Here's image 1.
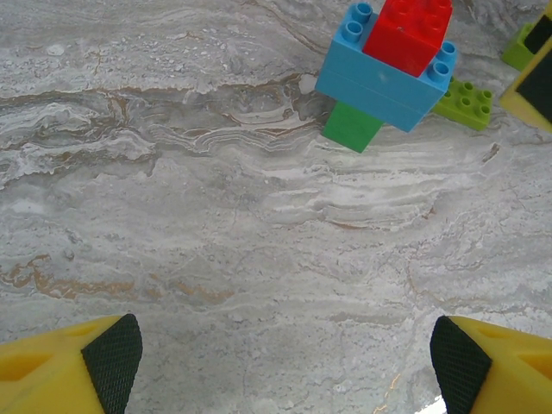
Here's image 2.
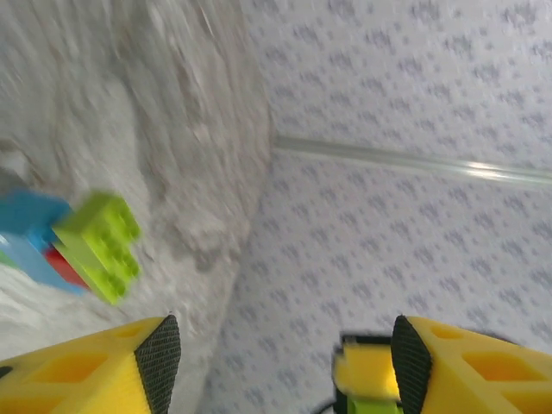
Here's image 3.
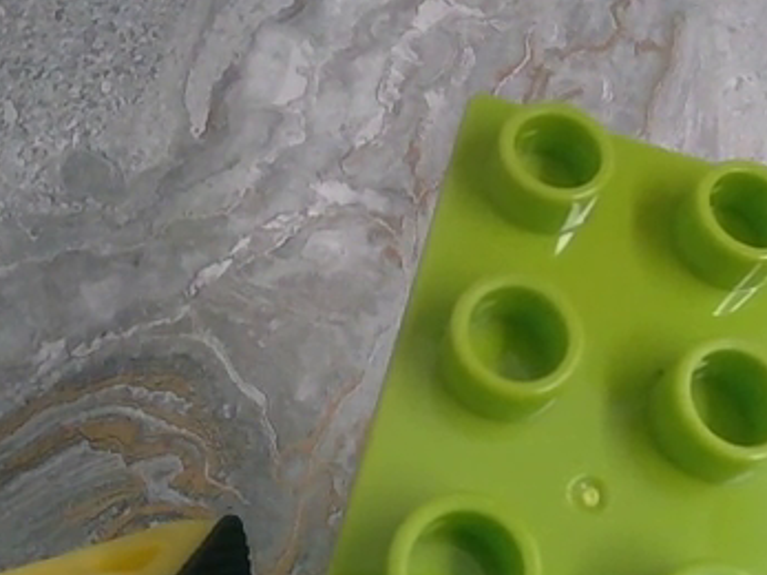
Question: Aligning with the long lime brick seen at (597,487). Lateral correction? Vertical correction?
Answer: 0.4 in right and 1.0 in up.

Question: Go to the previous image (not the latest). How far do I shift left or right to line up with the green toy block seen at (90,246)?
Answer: About 3.8 in left.

